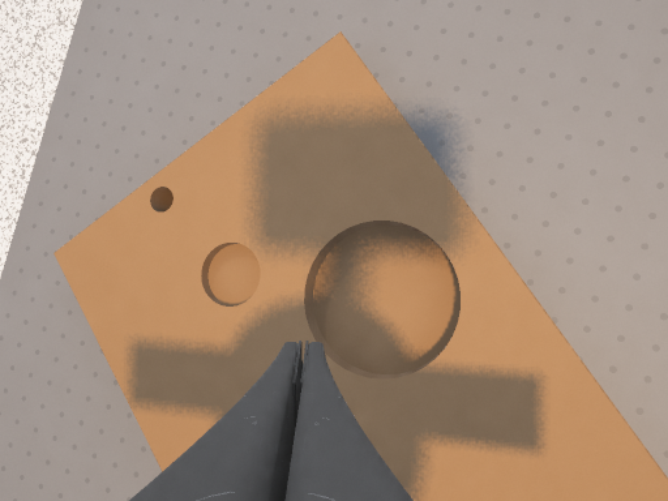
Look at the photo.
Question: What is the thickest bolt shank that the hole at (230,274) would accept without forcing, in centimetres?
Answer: 2.3

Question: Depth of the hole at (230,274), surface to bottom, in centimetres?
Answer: 0.5

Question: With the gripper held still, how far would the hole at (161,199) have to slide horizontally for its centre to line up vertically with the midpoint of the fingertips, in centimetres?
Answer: 8.7

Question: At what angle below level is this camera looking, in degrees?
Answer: 75

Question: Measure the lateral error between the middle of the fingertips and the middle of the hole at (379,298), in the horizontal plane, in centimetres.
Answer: 2.2

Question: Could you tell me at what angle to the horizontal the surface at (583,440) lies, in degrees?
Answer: 0

